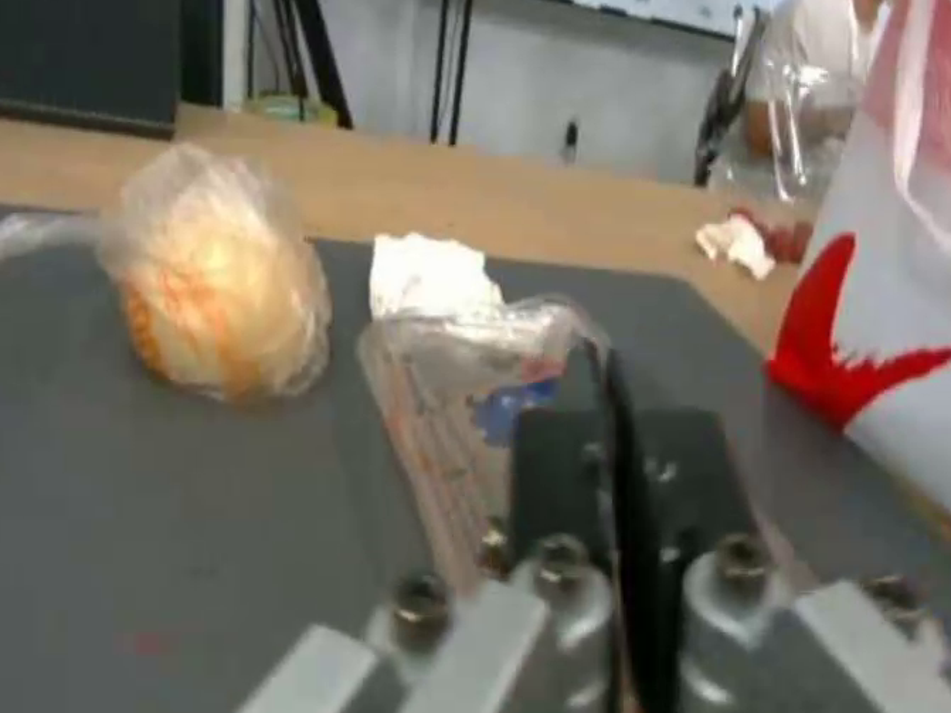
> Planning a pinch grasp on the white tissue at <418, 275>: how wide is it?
3.9 centimetres
